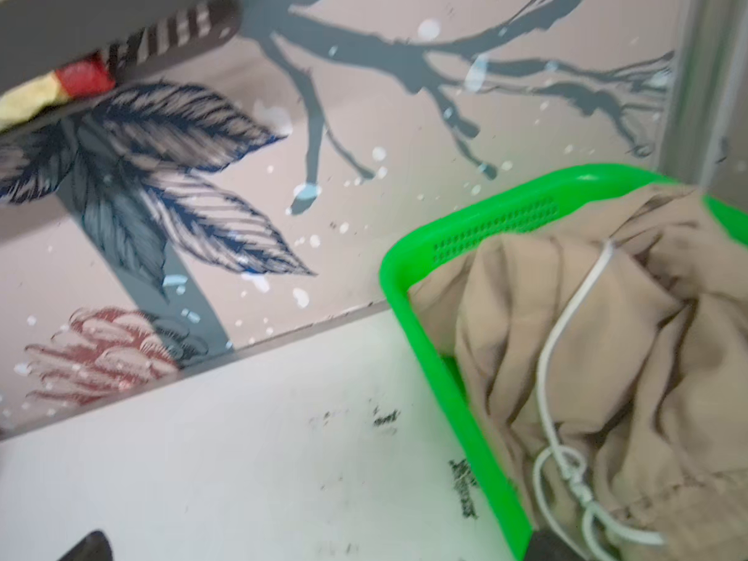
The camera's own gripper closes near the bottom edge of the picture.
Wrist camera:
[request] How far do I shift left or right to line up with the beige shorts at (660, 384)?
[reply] Right: 8.9 inches
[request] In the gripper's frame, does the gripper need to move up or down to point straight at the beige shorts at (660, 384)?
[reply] Down
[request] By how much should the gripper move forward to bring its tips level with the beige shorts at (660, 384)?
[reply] About 6.4 inches
